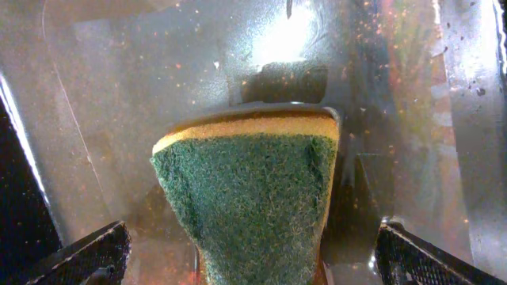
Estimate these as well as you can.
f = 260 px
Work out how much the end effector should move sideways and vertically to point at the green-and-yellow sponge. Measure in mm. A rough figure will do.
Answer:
1 millimetre left; 27 millimetres up
